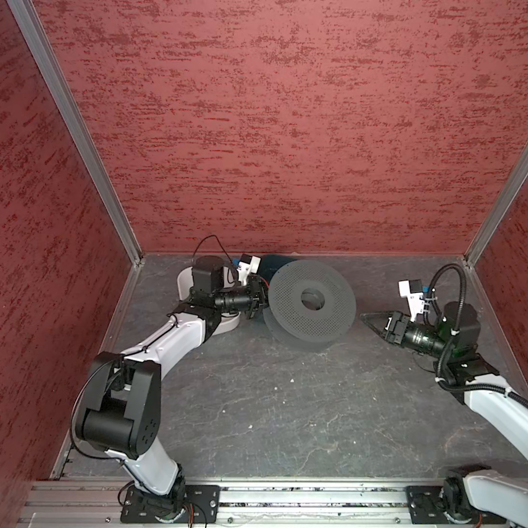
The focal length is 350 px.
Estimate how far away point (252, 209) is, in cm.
111.9
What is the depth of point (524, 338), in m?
1.004
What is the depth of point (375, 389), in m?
0.931
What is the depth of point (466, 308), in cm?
64.5
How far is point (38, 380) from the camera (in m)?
0.797
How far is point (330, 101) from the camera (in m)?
0.854
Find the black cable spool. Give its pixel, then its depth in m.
(310, 310), 0.744 m
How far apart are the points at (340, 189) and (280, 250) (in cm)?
32.9
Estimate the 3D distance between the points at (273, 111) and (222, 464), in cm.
85.8
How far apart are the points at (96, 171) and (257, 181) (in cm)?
45.4
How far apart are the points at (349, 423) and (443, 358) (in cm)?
33.7
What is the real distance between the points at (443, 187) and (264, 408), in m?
0.822
